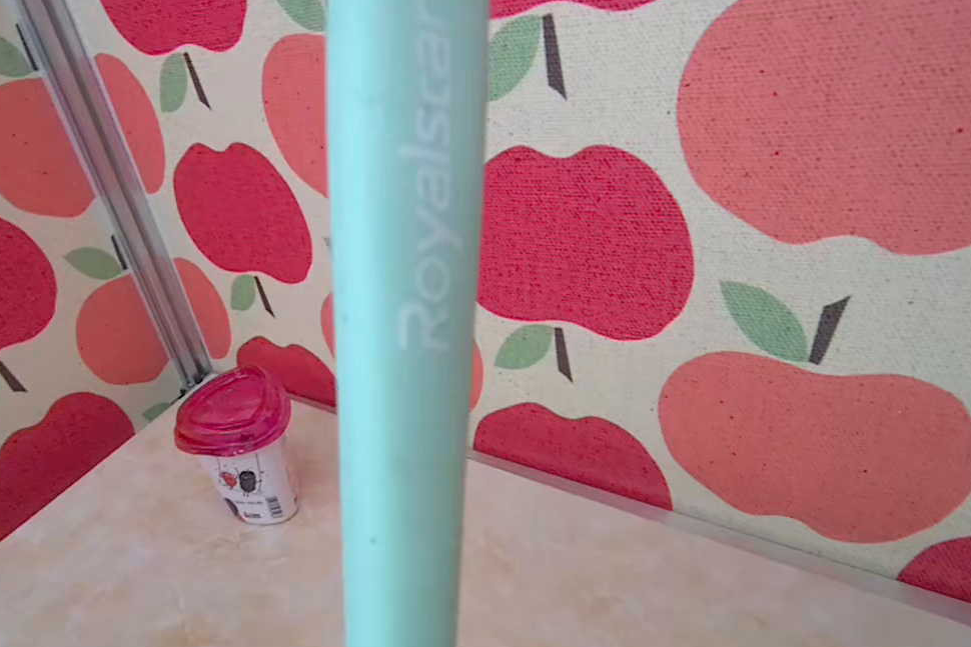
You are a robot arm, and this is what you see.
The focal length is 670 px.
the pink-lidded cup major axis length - 11.8 centimeters
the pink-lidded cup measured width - 8.3 centimeters
